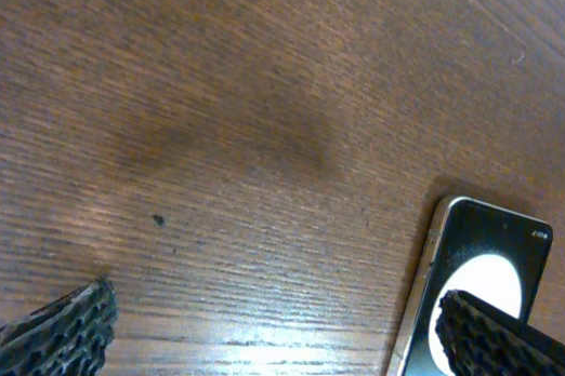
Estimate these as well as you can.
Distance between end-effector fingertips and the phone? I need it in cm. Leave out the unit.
10.1
